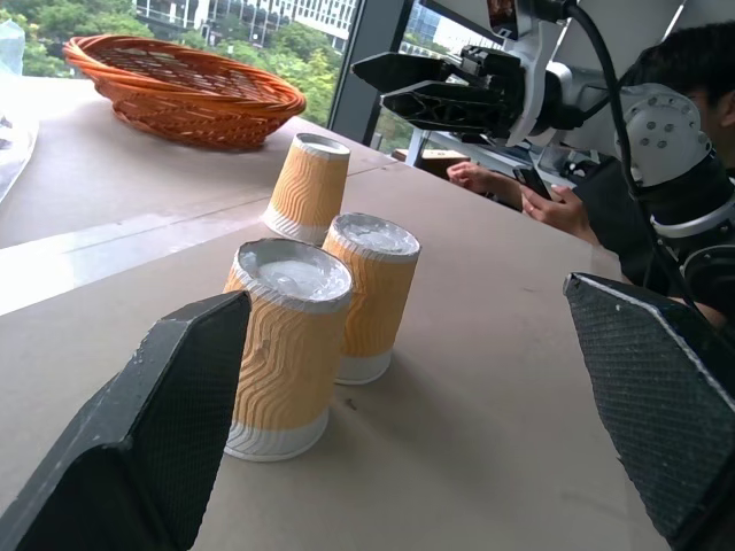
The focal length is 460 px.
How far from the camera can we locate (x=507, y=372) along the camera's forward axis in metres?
0.32

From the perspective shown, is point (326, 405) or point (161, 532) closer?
point (161, 532)

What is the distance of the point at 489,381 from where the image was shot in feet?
1.01

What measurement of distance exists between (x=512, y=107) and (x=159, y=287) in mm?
267

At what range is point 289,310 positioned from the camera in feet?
0.59

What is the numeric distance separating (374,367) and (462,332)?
105 mm

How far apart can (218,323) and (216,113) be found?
18.56 inches

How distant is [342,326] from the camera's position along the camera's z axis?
20.3cm

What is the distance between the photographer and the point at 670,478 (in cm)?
6.8

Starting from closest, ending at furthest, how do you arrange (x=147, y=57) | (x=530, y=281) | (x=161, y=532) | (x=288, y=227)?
(x=161, y=532) < (x=288, y=227) < (x=530, y=281) < (x=147, y=57)

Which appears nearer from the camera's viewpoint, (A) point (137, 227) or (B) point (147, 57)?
(A) point (137, 227)

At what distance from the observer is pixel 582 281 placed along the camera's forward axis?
9.6 centimetres

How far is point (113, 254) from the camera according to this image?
305mm

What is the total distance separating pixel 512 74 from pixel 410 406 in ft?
0.77

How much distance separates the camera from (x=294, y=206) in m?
0.39

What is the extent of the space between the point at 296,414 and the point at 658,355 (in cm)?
16.2

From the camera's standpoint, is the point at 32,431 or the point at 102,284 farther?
the point at 102,284

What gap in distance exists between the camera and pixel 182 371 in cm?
6.8

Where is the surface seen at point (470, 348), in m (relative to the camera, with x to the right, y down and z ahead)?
(0.075, 0.053, 0.338)

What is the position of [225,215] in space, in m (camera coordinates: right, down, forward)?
(-0.128, -0.056, 0.405)

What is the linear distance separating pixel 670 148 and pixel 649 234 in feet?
0.22

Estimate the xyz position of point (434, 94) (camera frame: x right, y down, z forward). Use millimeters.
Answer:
(44, -122, 300)

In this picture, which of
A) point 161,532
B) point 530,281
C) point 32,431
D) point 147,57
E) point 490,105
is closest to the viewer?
point 161,532
